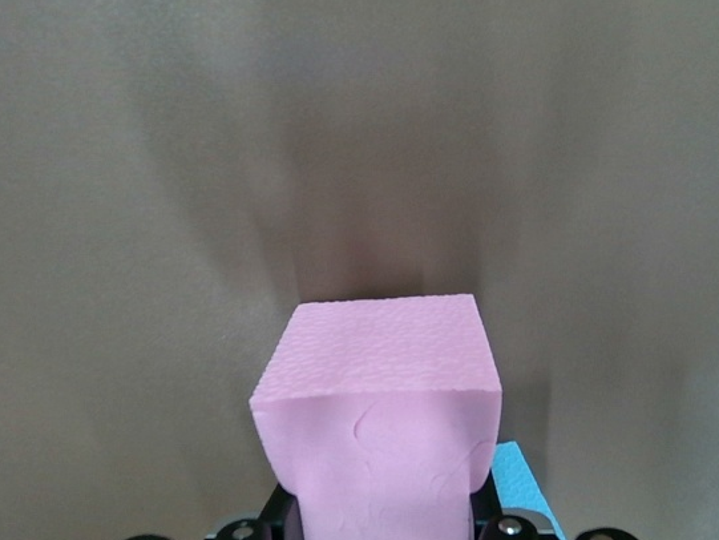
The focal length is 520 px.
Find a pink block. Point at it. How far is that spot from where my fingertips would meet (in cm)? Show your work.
Where the fingertips would meet: at (389, 482), depth: about 16.4 cm
Pink block: at (376, 399), depth: about 11.6 cm
Ahead = object depth - fingertip depth = 11.6 - 16.4 = -4.8 cm
Right of the fingertips: about 0.0 cm
Down from the fingertips: about -3.6 cm
Straight-line distance = sqrt(ahead^2 + right^2 + down^2) = sqrt((-4.8)^2 + 0.0^2 + (-3.6)^2) = 6.0 cm
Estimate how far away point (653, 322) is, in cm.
20.7
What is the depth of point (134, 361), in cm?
17.8
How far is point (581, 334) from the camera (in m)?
0.20
